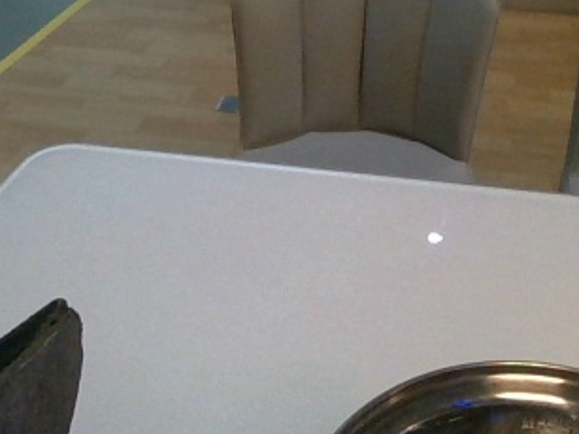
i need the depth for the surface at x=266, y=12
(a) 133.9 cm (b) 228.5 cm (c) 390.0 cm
(a)
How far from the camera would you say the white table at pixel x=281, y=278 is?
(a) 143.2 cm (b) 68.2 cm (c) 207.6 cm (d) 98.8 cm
(b)
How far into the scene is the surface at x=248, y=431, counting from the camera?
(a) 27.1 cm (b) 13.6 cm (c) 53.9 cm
(c)
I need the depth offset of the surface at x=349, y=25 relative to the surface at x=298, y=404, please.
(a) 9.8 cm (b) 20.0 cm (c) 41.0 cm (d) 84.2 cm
(d)
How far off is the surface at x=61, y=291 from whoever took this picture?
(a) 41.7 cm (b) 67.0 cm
(b)
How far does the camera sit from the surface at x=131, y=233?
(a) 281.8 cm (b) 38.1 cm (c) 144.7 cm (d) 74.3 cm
(d)
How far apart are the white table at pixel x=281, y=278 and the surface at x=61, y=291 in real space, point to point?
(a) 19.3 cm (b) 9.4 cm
(a)
